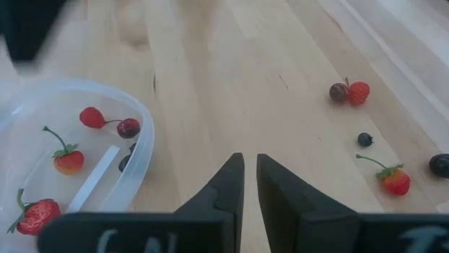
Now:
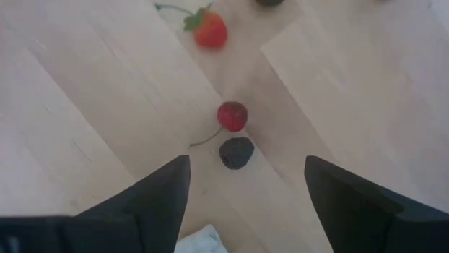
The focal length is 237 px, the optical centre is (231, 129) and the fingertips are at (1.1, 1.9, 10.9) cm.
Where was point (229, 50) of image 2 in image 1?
[406, 200]
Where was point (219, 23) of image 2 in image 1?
[407, 179]
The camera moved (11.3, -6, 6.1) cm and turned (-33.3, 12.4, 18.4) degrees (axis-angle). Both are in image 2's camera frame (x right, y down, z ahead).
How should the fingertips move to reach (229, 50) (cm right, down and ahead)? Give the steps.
Match in image 1: (406, 200)
Lens distortion: small
Corrected for the turn = (406, 200) rotated by (33.3, -12.4, -18.4) degrees = (335, 12)
Shift in x = 335 − 229 = 106 px
Pixels from centre = 335 − 231 = 104 px
Depth = (focal length × move right − pixels from centre × move ahead) ÷ shift = (237 × 11.3 − 104 × 6.1) ÷ 106 = (2678.1 − 634.4) ÷ 106 = 2043.7 ÷ 106 = 19.3 cm
Right of the camera = (x − centre x) × depth ÷ focal length = (229 − 231) × 19.3 ÷ 237 = -0.2 cm
Down from the camera = (y − centre y) × depth ÷ focal length = (50 − 129) × 19.3 ÷ 237 = -6.4 cm
Offset = (right, down, depth) − fingertips = (-0.2, -6.4, 19.3) − (1.1, 1.9, 10.9) = (-1.3, -8.3, 8.4) cm
Between the fingers? no
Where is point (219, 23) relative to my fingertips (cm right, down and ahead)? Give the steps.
Match in image 1: (407, 179)
Lens distortion: small
Corrected for the turn = (407, 179) rotated by (33.3, -12.4, -18.4) degrees = (336, -11)
Shift in x = 336 − 219 = 117 px
Pixels from centre = 336 − 231 = 105 px
Depth = (focal length × move right − pixels from centre × move ahead) ÷ shift = (237 × 11.3 − 105 × 6.1) ÷ 117 = (2678.1 − 640.5) ÷ 117 = 2037.6 ÷ 117 = 17.4 cm
Right of the camera = (x − centre x) × depth ÷ focal length = (219 − 231) × 17.4 ÷ 237 = -0.9 cm
Down from the camera = (y − centre y) × depth ÷ focal length = (23 − 129) × 17.4 ÷ 237 = -7.8 cm
Offset = (right, down, depth) − fingertips = (-0.9, -7.8, 17.4) − (1.1, 1.9, 10.9) = (-2.0, -9.7, 6.5) cm
Between the fingers? no
